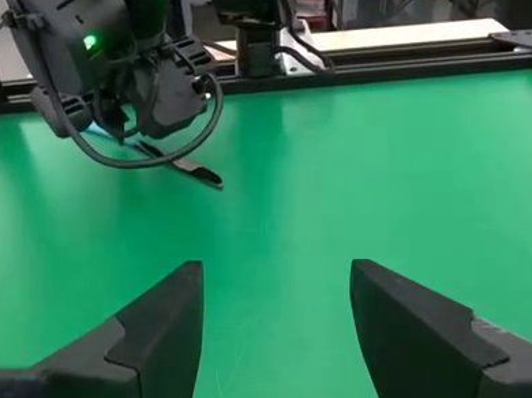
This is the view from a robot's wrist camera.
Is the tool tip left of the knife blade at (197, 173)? no
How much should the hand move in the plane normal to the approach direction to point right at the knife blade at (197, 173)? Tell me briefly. You'd move 51 mm to the left and 78 mm down.
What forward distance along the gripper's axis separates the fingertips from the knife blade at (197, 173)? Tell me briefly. 334 mm in the pointing direction.
